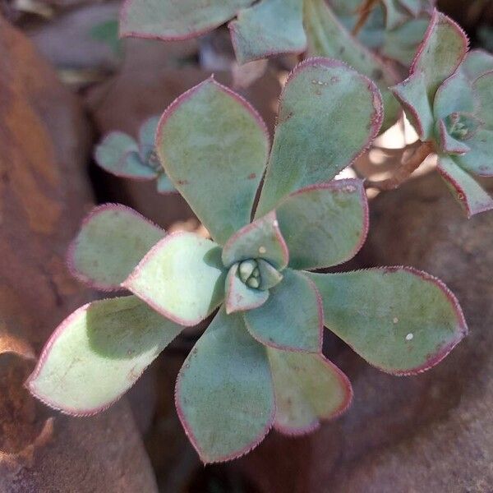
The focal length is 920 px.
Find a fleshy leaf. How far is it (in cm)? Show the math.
Pixel: (214, 155)
Endpoints: (201, 83), (229, 236)
Size in the image = sqrt((229 - 201)^2 + (236 - 83)^2) = 156 px
Actual size ≈ 3.5 cm
Distance = focal length * actual size / size in the image = 920 * 3.5 / 156 = 20.6 cm
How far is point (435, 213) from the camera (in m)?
0.259
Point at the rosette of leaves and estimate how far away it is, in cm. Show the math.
Pixel: (248, 272)
Endpoints: (90, 413), (380, 98)
Size in the image = sqrt((380 - 90)^2 + (413 - 98)^2) = 428 px
Actual size ≈ 9.6 cm
Distance = focal length * actual size / size in the image = 920 * 9.6 / 428 = 20.6 cm
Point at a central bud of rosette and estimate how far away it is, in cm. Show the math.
Pixel: (254, 263)
Endpoints: (237, 311), (272, 211)
Size in the image = sqrt((272 - 237)^2 + (311 - 211)^2) = 106 px
Actual size ≈ 2.3 cm
Distance = focal length * actual size / size in the image = 920 * 2.3 / 106 = 20.0 cm
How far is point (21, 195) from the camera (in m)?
0.259
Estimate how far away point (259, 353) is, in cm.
21.2
